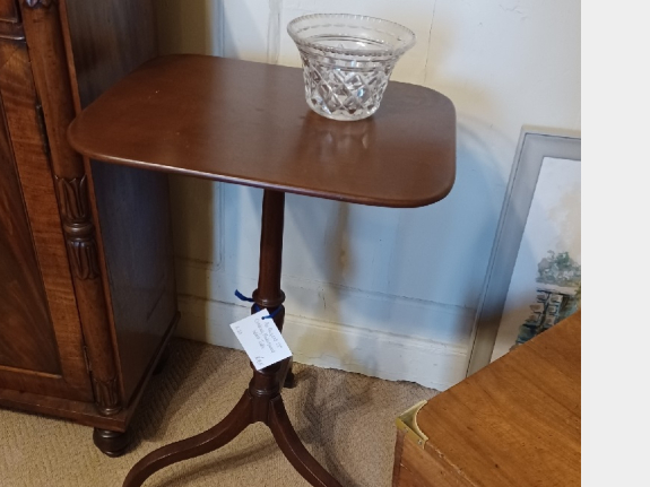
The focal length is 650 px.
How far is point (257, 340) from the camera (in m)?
1.012
